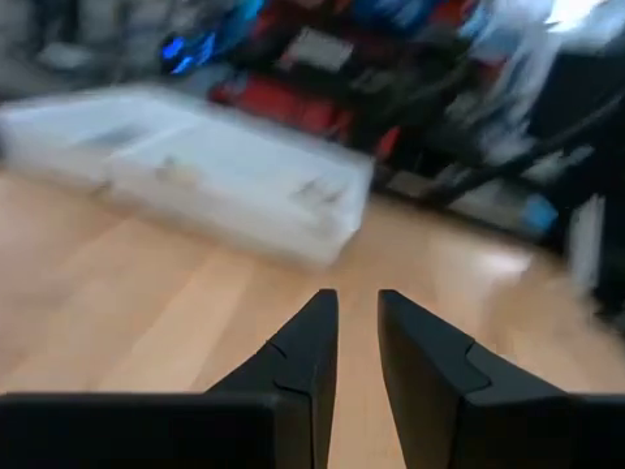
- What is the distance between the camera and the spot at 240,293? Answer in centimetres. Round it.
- Approx. 36 cm
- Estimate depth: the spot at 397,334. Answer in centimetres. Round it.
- Approx. 9 cm
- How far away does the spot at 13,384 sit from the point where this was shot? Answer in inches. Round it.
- Approx. 9 in
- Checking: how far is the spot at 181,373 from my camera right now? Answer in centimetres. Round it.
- Approx. 27 cm
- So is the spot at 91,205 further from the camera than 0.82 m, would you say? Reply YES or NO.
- NO
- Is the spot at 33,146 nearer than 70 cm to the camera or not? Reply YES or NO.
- YES
